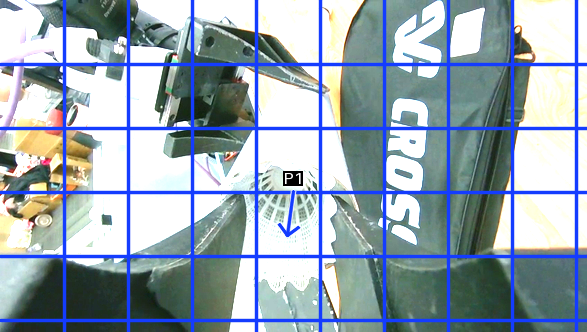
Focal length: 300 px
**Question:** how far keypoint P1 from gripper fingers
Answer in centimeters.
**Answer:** 2 cm

